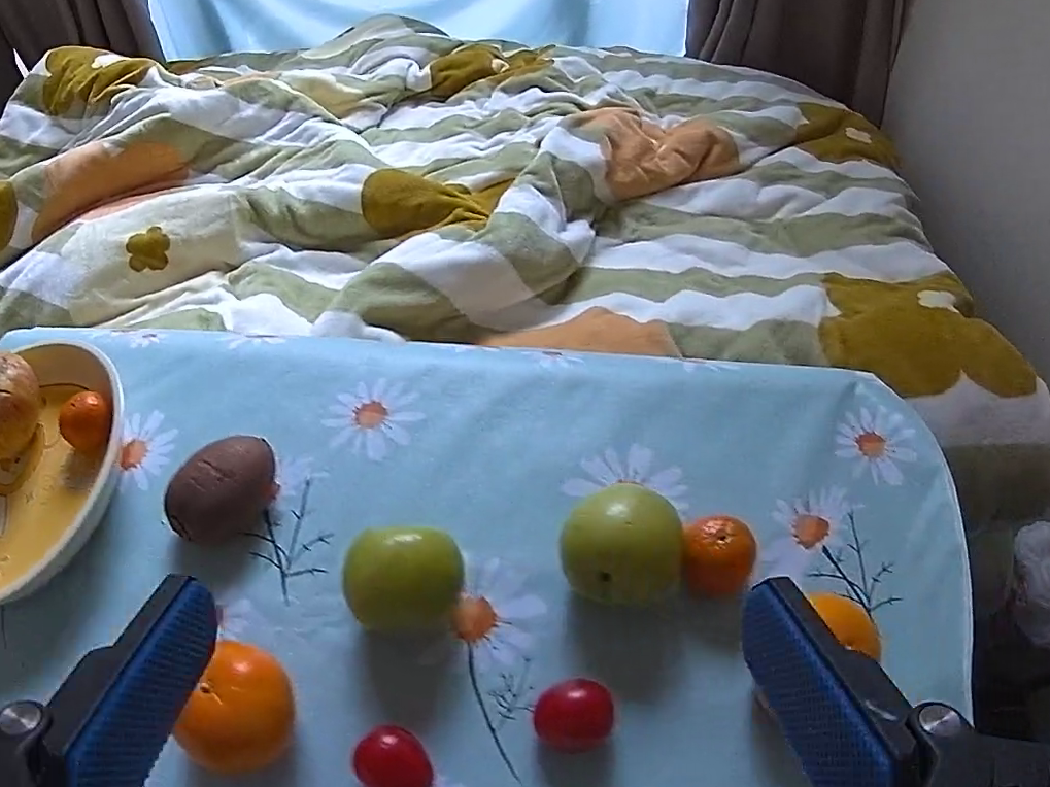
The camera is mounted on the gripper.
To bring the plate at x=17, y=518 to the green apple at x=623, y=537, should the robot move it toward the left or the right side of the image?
right
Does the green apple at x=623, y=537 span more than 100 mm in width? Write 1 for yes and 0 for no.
0
